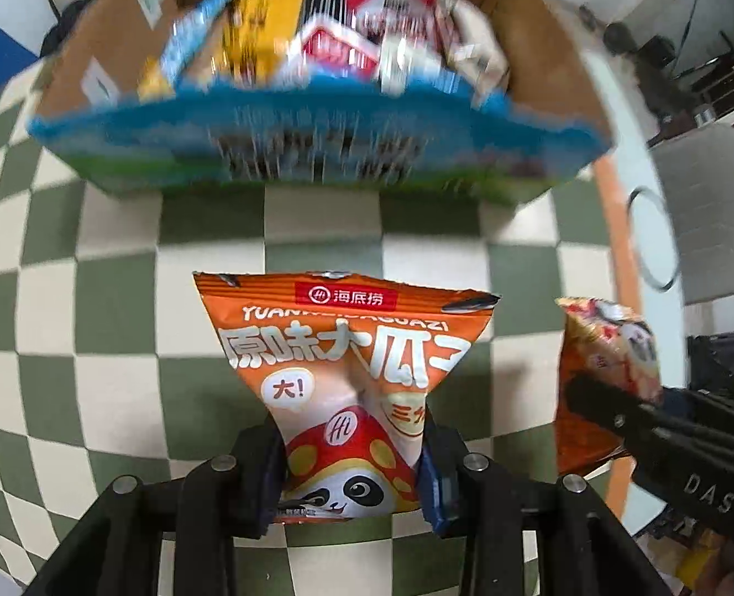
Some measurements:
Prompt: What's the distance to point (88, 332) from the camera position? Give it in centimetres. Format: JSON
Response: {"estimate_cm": 18.5}

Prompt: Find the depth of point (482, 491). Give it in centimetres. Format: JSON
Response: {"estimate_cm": 6.5}

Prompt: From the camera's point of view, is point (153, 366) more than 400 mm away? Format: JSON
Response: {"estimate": false}

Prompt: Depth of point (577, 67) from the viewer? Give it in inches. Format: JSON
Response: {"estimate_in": 6.4}

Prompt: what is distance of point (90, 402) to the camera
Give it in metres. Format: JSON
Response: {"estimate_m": 0.179}

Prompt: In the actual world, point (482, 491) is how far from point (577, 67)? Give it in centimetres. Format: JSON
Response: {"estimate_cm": 26.1}

